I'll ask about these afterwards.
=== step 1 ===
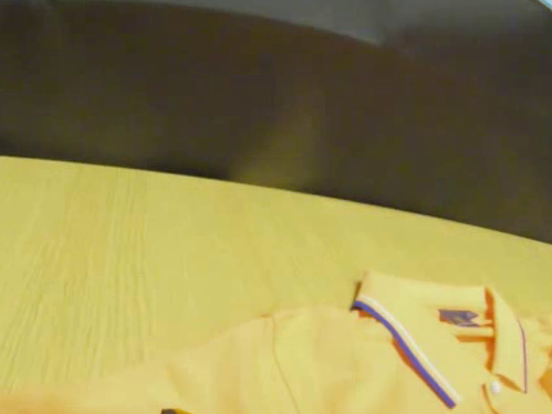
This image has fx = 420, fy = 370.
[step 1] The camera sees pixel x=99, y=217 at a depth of 27 cm.
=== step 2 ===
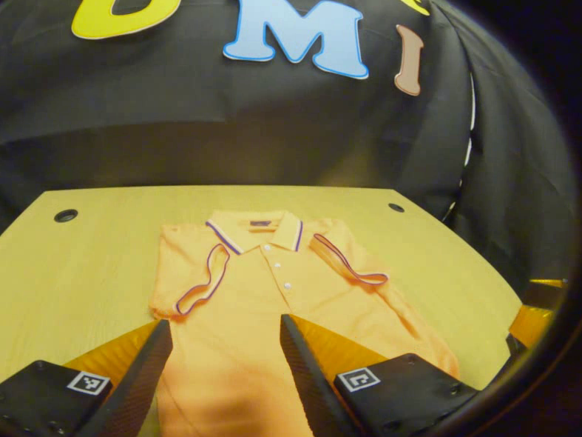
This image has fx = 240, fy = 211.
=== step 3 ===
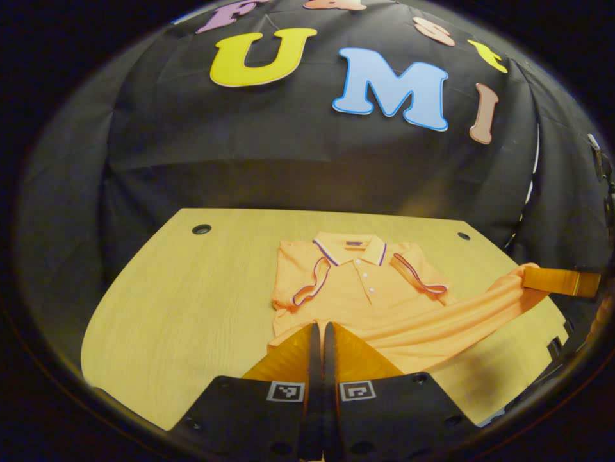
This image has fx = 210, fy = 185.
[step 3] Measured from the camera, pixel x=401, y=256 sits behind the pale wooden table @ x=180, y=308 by 14 cm.
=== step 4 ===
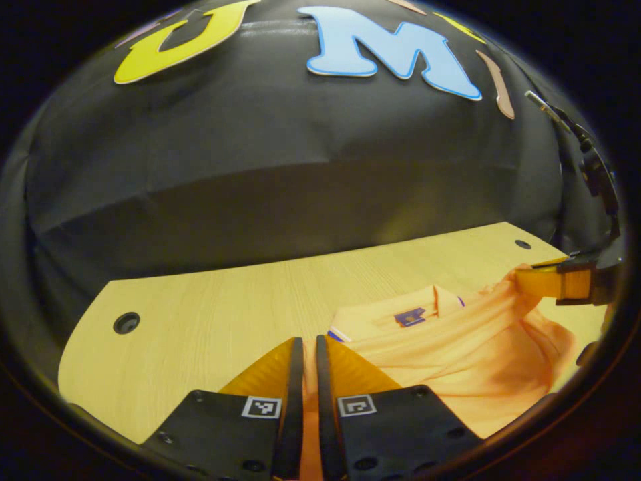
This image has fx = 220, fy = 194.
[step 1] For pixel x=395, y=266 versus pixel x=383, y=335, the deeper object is pixel x=395, y=266.
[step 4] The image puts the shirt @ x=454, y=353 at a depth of 15 cm.
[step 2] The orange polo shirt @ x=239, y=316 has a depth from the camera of 25 cm.
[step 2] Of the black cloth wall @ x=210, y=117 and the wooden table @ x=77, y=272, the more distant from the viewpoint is the black cloth wall.
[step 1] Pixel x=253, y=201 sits 38 cm from the camera.
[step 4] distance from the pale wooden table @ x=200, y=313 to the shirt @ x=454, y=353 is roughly 30 cm
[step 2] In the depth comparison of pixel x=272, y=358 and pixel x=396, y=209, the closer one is pixel x=272, y=358.
